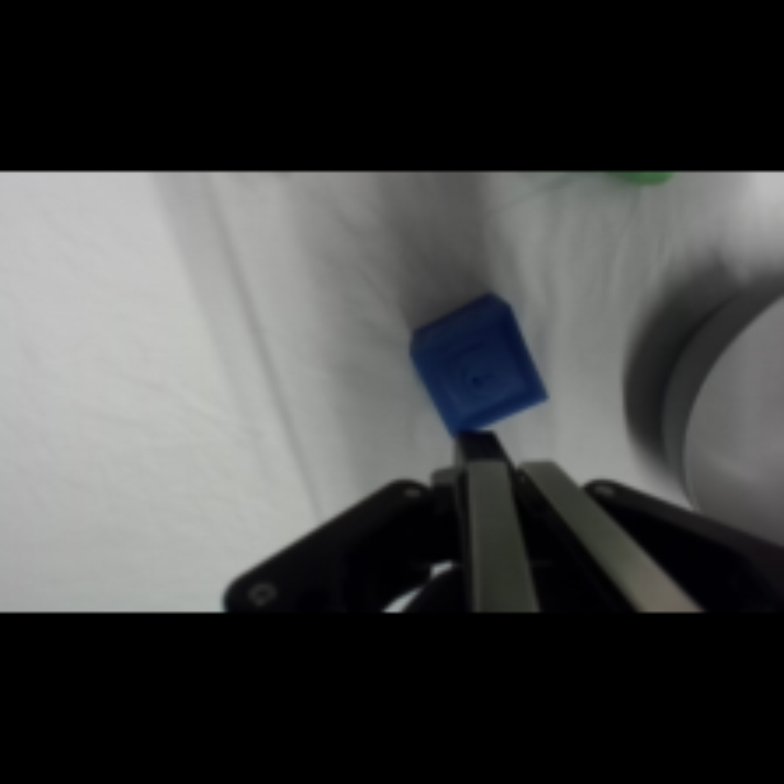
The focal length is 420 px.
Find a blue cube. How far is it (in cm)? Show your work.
Location: (474, 362)
Endpoints: (429, 391), (523, 344)
Size in pixels = sqrt((523 - 429)^2 + (391 - 344)^2) = 105 px
Physical size: about 5.4 cm
Distance = focal length * physical size / size in pixels = 420 * 5.4 / 105 = 21.6 cm
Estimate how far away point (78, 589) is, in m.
0.34
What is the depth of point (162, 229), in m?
0.25
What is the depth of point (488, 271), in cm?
25.2
